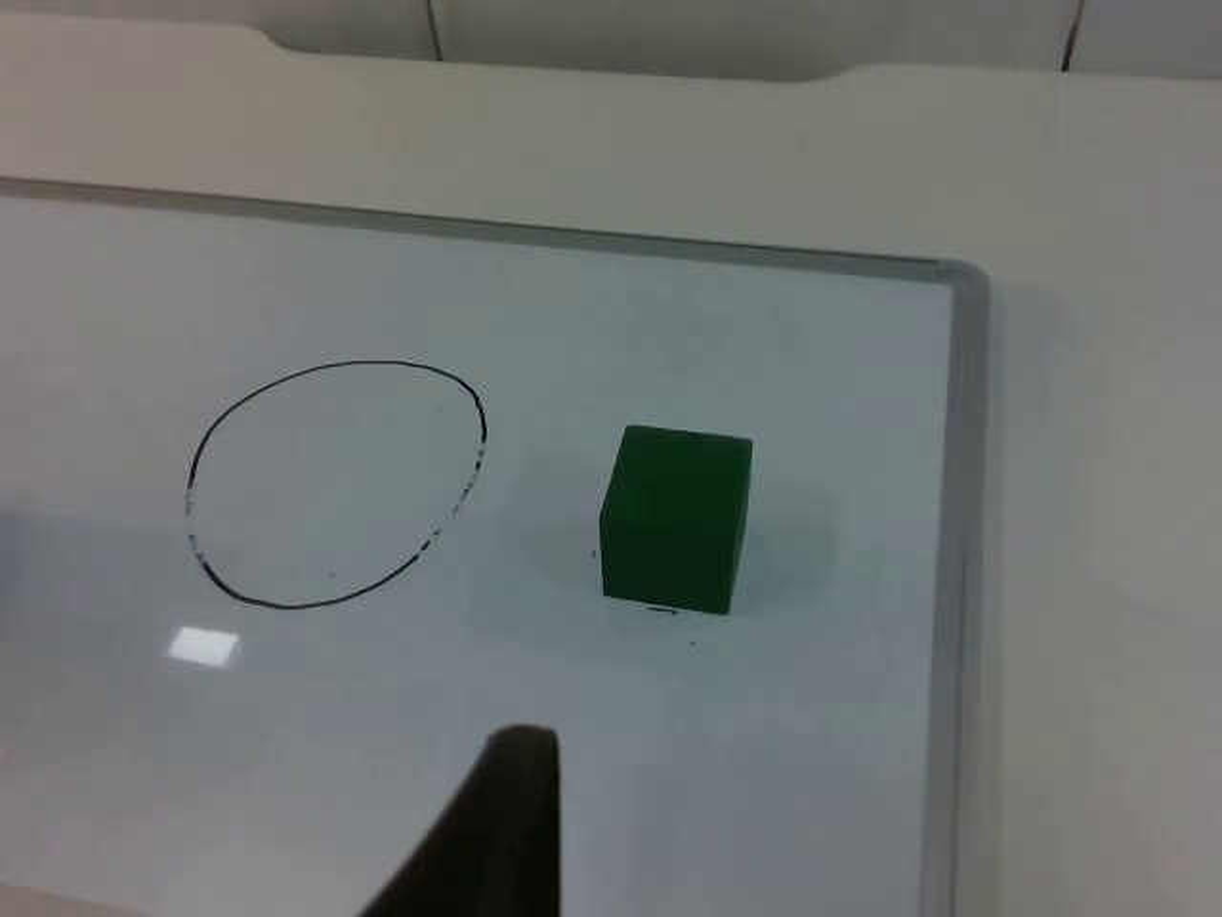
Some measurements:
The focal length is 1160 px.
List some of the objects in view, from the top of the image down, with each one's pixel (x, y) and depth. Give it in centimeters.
whiteboard: [298, 511], 48.9 cm
green cube: [673, 516], 40.9 cm

